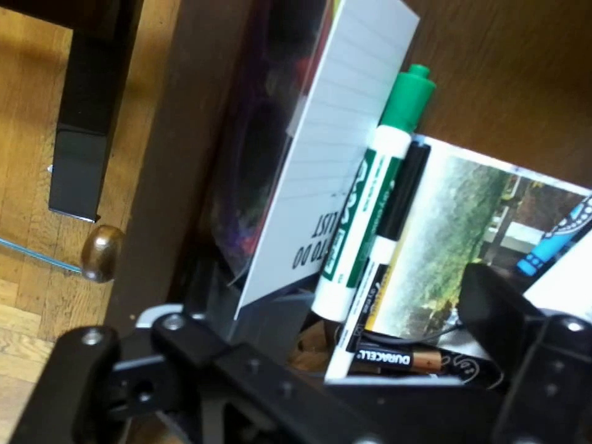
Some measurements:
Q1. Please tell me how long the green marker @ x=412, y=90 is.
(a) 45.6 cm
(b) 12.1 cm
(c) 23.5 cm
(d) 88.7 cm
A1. (b)

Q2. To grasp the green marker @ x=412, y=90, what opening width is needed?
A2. 1.6 cm

